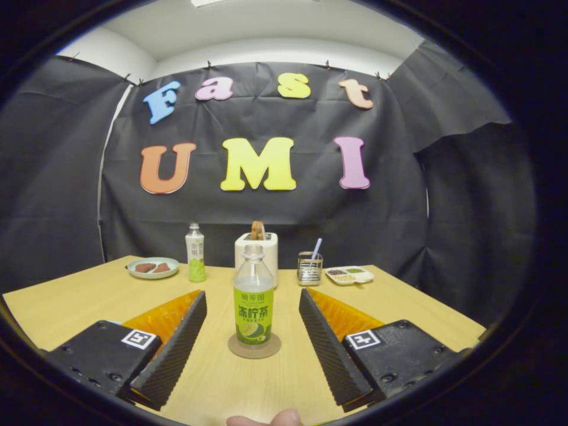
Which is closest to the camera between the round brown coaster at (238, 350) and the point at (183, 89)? the round brown coaster at (238, 350)
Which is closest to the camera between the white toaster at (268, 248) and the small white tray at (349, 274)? the white toaster
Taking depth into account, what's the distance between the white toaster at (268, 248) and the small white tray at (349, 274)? approx. 328 millimeters
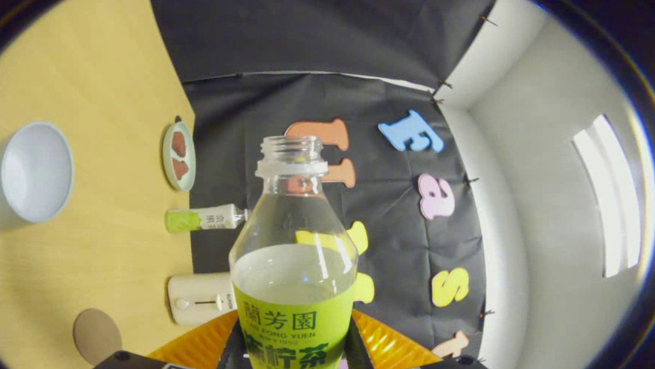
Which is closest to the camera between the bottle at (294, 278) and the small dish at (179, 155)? the bottle
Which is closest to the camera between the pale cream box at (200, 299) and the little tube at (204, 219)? the pale cream box
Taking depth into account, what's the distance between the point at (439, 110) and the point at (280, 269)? approx. 1477 millimeters
